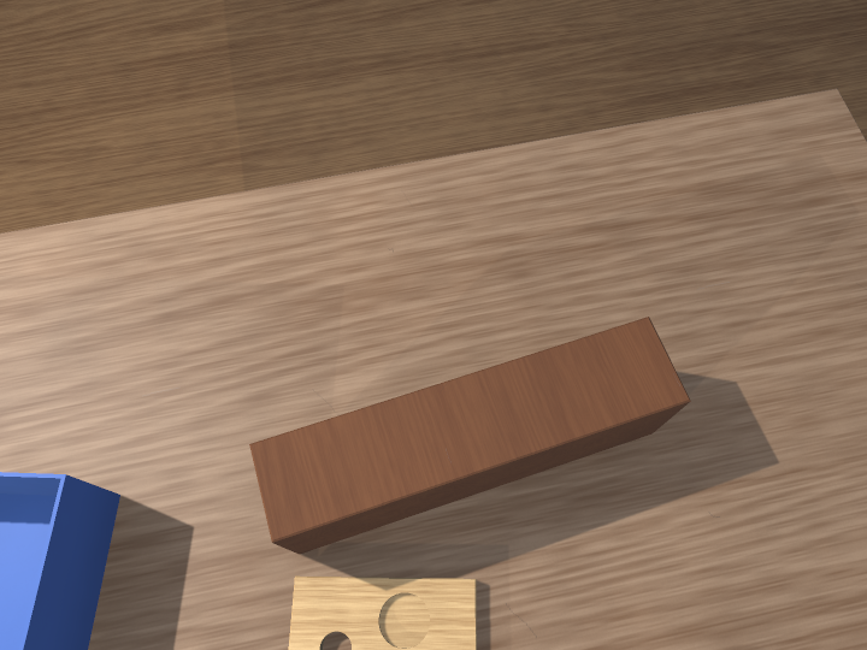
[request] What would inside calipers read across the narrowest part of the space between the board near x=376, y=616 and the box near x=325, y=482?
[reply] 1 cm.
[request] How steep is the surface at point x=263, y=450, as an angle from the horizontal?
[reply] 0 degrees.
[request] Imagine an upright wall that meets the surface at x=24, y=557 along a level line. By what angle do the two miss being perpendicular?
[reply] 0 degrees.
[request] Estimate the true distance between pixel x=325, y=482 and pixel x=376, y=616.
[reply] 8 cm.
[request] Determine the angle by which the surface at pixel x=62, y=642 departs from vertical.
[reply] 0 degrees.
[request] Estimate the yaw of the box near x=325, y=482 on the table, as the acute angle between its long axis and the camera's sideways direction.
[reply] 18 degrees.
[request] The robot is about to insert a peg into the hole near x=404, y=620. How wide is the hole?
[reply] 2 cm.
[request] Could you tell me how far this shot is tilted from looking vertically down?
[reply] 23 degrees.
